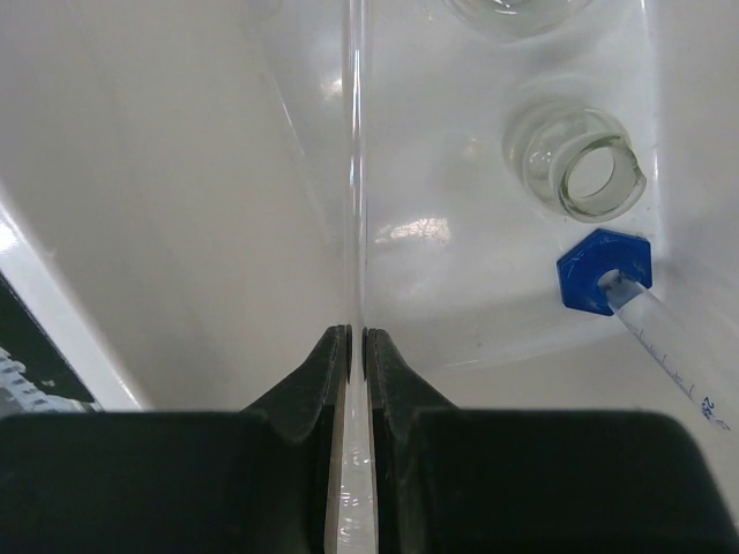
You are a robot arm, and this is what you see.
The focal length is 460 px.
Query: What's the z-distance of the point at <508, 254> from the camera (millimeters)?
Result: I'd estimate 276mm.
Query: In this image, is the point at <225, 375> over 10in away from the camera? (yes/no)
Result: No.
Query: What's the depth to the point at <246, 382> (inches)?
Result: About 6.0in.
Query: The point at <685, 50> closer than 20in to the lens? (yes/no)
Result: Yes.
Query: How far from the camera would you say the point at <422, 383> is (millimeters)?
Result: The depth is 94mm.
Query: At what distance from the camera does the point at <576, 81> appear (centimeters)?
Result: Around 23.0cm.
